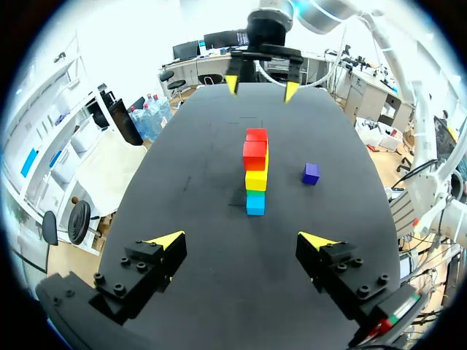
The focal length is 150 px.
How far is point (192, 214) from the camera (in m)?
0.281
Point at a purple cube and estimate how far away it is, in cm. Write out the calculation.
Location: (311, 174)
Endpoints: (310, 184), (313, 163)
Size in pixels = √((313 − 310)² + (184 − 163)²) = 21 px
Real size ≈ 4.2 cm
Distance = focal length × real size ÷ size in pixels = 150 × 4.2 ÷ 21 = 30.0 cm
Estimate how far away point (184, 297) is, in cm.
18.4
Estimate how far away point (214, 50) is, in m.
2.037
